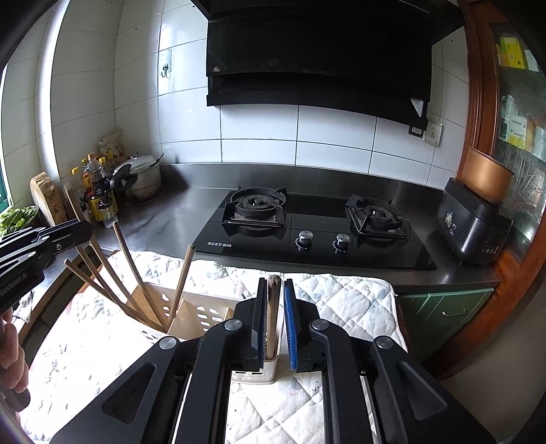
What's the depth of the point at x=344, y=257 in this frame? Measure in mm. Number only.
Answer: 554
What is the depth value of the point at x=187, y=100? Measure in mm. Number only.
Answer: 753
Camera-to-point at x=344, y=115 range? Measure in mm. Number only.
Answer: 721
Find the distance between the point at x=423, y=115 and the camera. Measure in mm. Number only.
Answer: 588
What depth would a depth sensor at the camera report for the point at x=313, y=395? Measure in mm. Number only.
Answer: 242
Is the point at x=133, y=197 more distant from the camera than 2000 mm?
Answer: No.
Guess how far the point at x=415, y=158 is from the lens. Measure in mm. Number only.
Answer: 754
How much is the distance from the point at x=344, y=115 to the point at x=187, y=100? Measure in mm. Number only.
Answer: 687
